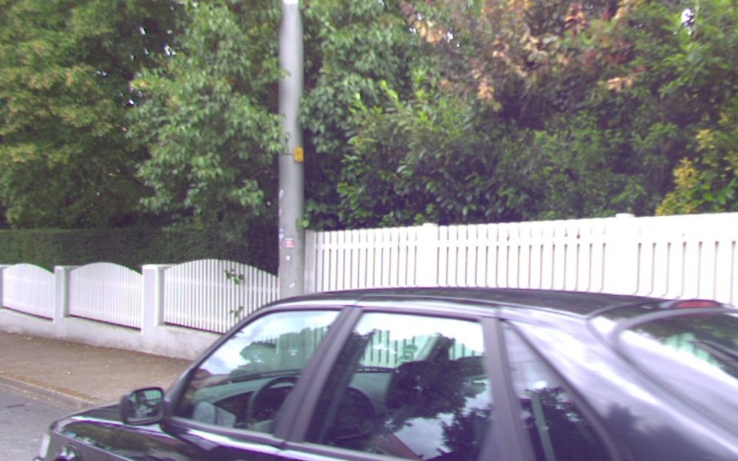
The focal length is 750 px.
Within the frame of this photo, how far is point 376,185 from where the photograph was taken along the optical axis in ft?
29.1

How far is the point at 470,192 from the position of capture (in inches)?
273

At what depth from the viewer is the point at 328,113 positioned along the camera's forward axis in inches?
321

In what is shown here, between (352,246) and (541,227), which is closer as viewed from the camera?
(541,227)

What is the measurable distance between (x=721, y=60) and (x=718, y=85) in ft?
0.71

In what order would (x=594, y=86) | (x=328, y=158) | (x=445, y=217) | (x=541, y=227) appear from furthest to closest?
(x=328, y=158), (x=445, y=217), (x=594, y=86), (x=541, y=227)

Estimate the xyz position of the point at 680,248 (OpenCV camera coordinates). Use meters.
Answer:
(2.27, 0.12, 5.19)

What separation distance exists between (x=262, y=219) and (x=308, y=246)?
62cm

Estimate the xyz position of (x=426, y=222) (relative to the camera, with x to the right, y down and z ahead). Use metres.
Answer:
(0.60, -0.08, 7.60)

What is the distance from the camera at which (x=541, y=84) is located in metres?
6.73

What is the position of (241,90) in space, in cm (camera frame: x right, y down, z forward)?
(-130, -143, 813)

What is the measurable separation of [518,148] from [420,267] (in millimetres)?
1476

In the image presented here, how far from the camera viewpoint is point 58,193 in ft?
58.5

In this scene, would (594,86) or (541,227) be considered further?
(594,86)

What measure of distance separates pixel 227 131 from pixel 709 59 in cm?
486

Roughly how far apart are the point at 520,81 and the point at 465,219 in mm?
1577

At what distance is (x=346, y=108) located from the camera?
804 centimetres

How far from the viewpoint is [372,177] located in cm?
793

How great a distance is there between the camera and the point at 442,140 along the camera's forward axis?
7.09m

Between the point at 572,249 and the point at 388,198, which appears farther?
the point at 388,198

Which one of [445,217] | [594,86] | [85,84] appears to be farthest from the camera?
[85,84]

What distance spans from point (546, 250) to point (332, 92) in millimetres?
3025

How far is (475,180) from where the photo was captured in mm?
6986
